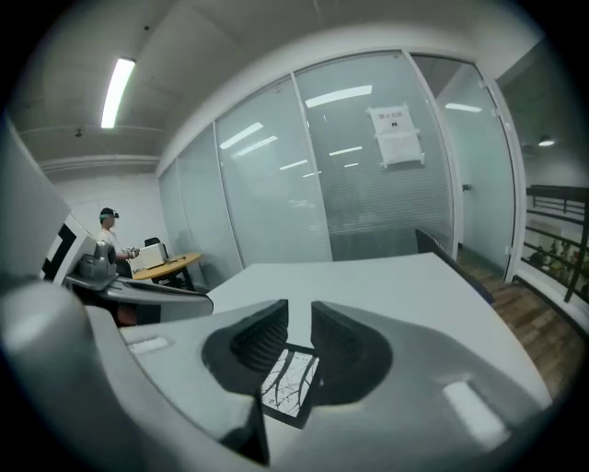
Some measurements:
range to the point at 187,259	1.514 meters
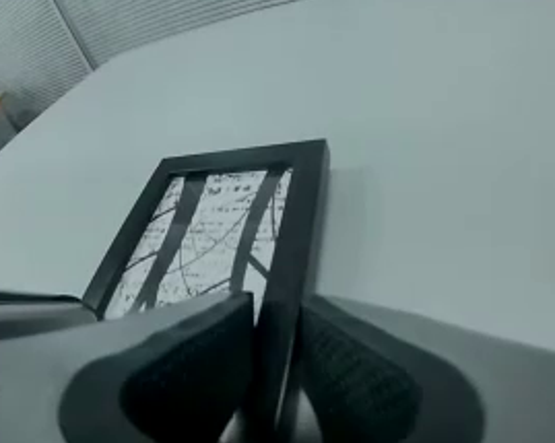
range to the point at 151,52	0.546 meters
